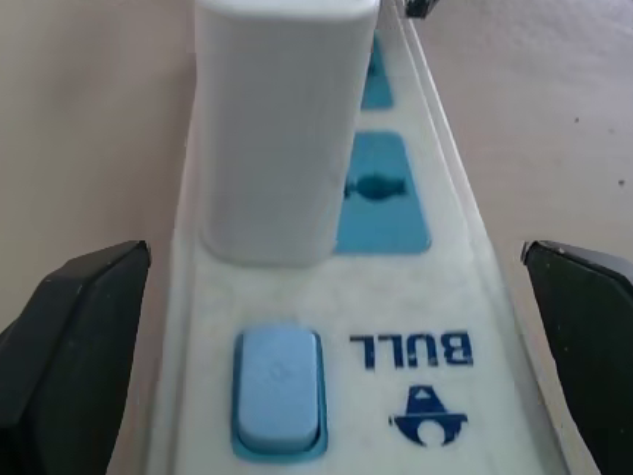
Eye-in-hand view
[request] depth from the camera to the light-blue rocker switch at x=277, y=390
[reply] 3.2 inches.
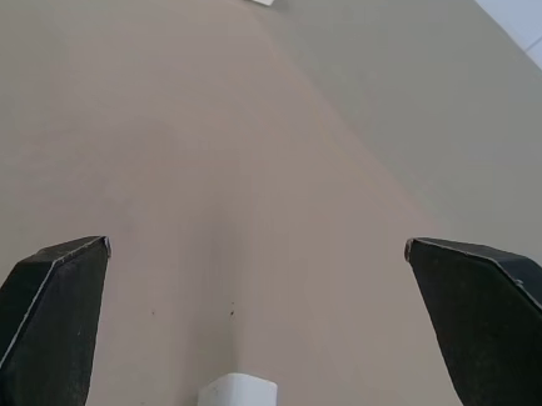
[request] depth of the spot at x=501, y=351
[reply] 3.0 inches.
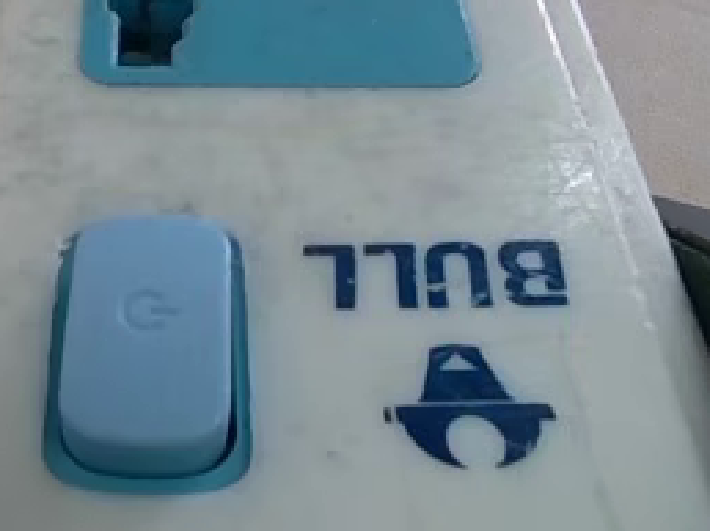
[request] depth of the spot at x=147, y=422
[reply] 2.5 inches.
